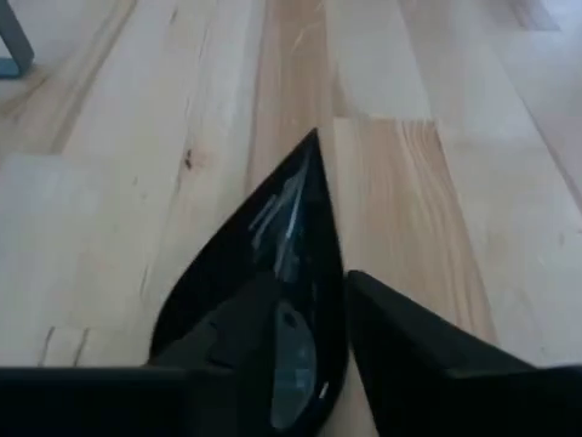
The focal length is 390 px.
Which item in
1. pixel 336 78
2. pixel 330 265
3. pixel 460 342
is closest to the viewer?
pixel 460 342

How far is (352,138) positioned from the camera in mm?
164

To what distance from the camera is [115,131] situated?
163mm

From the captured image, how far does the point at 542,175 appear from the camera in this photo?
155mm

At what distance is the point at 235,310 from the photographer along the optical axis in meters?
0.08

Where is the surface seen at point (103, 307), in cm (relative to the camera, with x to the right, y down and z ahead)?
(-5.7, 2.7, 11.6)

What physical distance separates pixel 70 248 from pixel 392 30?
7.64 inches

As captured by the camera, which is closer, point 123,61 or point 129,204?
point 129,204

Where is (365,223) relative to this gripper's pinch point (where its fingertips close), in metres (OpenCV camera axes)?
(0.020, -0.018, 0.028)

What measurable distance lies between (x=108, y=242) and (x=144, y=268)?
0.02m

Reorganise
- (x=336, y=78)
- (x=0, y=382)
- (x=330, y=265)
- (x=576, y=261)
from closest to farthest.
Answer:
(x=0, y=382)
(x=330, y=265)
(x=576, y=261)
(x=336, y=78)

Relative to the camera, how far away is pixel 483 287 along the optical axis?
0.12 m

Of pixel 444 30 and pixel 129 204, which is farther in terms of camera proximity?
pixel 444 30

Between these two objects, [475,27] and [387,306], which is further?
[475,27]

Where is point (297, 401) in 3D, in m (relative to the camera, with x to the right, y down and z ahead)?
(0.002, 0.045, 0.095)

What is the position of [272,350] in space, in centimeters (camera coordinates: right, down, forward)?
(-0.4, 3.0, 9.0)

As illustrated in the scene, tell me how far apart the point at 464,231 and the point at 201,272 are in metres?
0.09

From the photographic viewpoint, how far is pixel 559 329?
0.12 metres

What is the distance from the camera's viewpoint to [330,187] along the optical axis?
0.485 ft

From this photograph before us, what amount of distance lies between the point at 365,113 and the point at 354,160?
0.100 ft

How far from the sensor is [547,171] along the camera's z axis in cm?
15.6

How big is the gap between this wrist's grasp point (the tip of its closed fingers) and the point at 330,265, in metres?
0.008

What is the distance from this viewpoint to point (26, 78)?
18.4 cm

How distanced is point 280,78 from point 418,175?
82mm

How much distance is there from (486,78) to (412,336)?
170mm

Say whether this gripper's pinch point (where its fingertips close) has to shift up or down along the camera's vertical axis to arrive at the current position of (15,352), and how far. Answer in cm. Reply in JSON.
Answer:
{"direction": "down", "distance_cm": 1.8}

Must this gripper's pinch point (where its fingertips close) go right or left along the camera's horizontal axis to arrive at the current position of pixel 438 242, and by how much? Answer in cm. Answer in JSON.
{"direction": "right", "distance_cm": 4.3}
